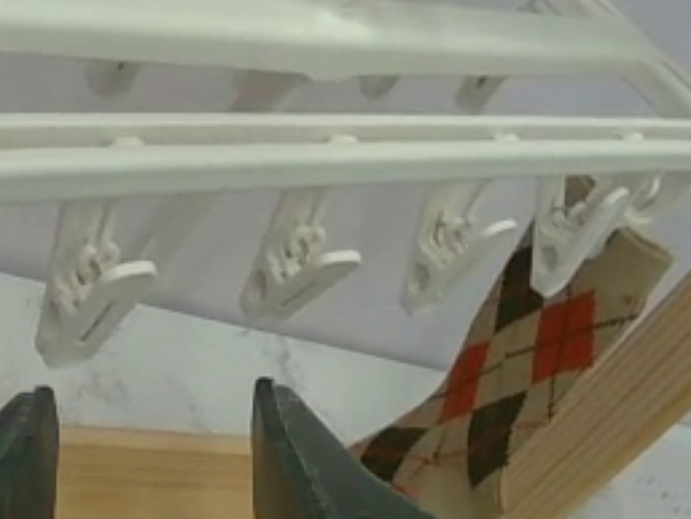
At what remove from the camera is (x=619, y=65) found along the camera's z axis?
0.41 m

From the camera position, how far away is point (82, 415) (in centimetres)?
76.6

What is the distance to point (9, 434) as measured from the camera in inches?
4.63

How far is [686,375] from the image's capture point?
1.739ft

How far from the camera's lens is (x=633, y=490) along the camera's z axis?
94.3 cm

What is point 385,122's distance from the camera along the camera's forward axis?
29.7cm

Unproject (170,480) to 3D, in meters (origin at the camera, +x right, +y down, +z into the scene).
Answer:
(-0.125, 0.157, 0.737)

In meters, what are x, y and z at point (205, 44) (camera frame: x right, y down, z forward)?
(-0.038, -0.058, 0.283)

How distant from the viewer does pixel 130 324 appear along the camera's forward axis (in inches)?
33.46

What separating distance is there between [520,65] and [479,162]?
0.248ft

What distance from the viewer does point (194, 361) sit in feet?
2.79

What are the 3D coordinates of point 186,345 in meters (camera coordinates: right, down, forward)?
(-0.131, 0.071, 0.859)

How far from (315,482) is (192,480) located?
0.66m

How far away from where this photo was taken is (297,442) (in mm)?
119

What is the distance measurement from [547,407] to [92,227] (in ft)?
0.98
